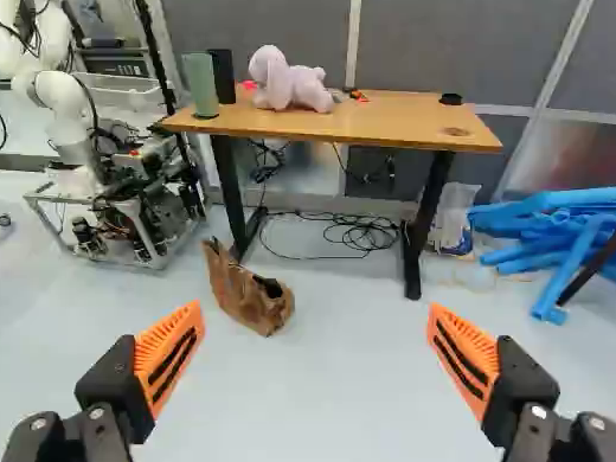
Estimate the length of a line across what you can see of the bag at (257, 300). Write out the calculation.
Actual size ≈ 37.6 cm
Opposite edges: (206, 267), (288, 320)
Size in the image = √((288 − 206)² + (320 − 267)²) = 98 px
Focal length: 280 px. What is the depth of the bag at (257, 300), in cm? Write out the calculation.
Depth = focal length × actual size ÷ size in the image = 280 × 37.6 ÷ 98 = 107.4 cm
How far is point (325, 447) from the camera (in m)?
0.84
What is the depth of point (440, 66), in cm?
119.6
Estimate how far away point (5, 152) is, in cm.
244.6
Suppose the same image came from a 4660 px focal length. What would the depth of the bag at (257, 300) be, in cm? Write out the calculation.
Depth = focal length × actual size ÷ size in the image = 4660 × 37.6 ÷ 98 = 1787.9 cm
